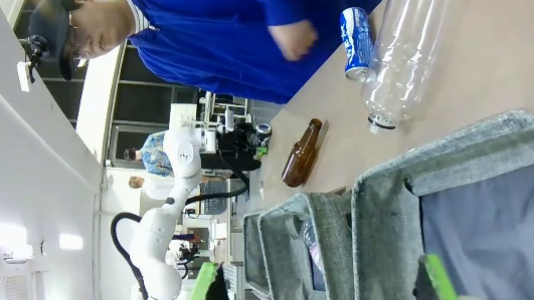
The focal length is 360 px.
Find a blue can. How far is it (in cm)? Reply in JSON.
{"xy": [355, 24], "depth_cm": 58.4}
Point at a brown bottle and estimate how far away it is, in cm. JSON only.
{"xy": [301, 158], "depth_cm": 81.2}
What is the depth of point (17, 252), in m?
2.259
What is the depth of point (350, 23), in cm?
59.1
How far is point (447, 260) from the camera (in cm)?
40.6
